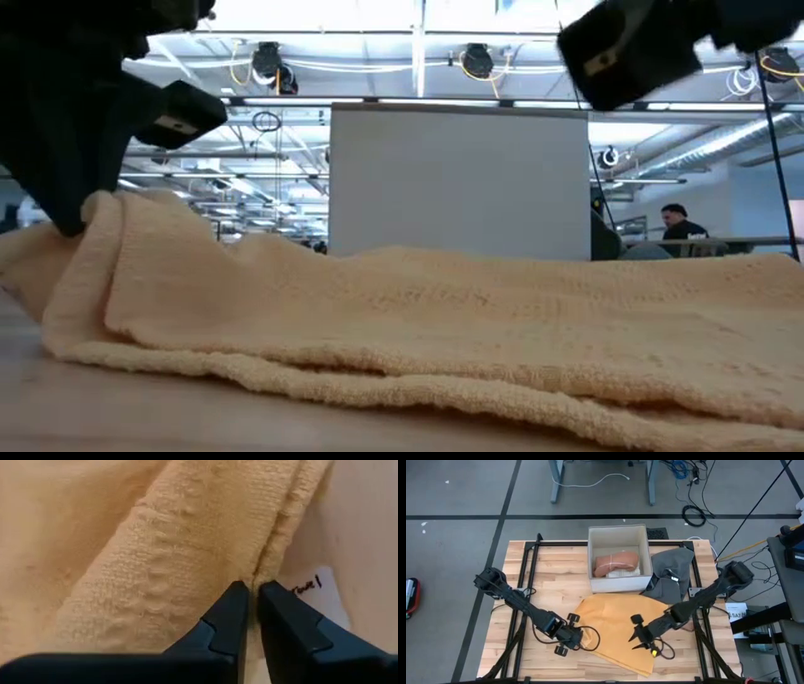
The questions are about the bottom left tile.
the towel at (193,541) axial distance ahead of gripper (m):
0.010
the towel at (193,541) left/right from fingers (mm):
21 to the left
